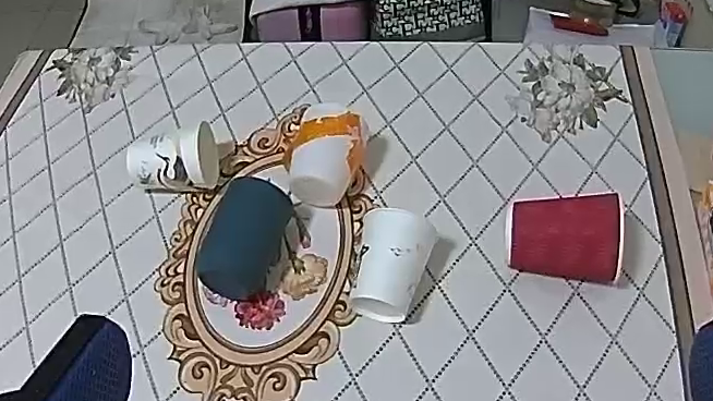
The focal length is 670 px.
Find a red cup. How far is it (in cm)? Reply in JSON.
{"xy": [575, 235], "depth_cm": 59.0}
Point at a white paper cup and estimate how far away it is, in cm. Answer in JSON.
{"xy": [186, 157], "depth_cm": 66.7}
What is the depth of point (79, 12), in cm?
222.3
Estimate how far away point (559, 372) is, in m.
0.564
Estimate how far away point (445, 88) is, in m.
0.824
